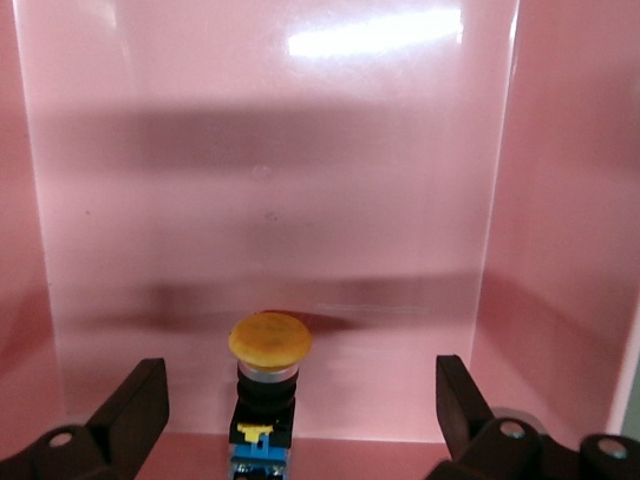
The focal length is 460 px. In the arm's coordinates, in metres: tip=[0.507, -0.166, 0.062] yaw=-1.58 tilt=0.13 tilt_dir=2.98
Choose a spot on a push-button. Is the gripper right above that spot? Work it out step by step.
Push-button: at (268, 375)
Going straight down, the gripper lands at: (311, 284)
Offset right in the image ≈ -0.018 m
Offset up in the image ≈ -0.029 m
Image right, in the arm's axes = (cos(yaw), sin(yaw)) = (cos(-1.58), sin(-1.58)) = (-0.009, -1.000)
Image up, in the arm's axes = (-sin(yaw), cos(yaw)) = (1.000, -0.009)
Move = offset right × image right + offset up × image up = -0.018 × (-0.009, -1.000) + (-0.029) × (1.000, -0.009) = (-0.029, 0.018) m
New position = tip + move = (0.507, -0.166) + (-0.029, 0.018) = (0.478, -0.148) m
Distance to move = √((-0.029)² + 0.018²) = 0.034 m
Lined up (within 0.02 m)? 0.034 ≥ 0.02, so no
